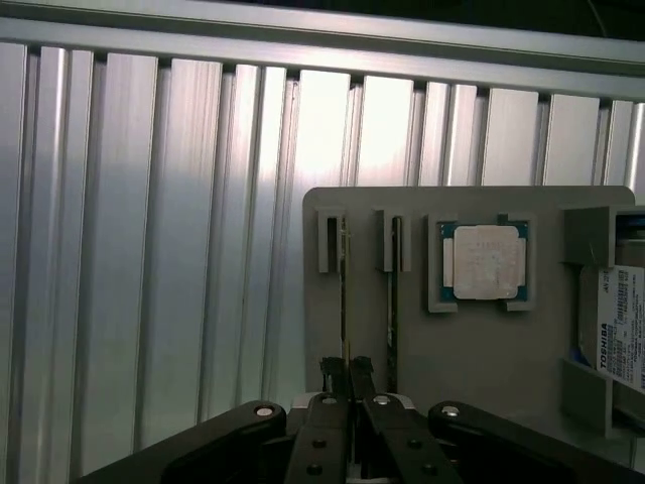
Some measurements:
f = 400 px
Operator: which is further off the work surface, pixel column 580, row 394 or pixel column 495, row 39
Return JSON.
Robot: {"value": "pixel column 580, row 394"}
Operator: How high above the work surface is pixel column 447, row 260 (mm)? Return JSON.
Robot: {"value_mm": 20}
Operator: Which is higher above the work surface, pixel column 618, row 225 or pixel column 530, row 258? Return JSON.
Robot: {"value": "pixel column 618, row 225"}
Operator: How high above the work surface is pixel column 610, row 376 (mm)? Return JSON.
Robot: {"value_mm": 41}
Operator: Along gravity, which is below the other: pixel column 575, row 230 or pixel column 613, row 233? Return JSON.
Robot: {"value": "pixel column 575, row 230"}
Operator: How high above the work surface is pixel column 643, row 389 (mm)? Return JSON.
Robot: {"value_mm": 62}
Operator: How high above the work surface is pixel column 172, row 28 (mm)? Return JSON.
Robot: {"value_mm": 0}
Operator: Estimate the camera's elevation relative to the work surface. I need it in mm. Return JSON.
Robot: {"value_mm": 249}
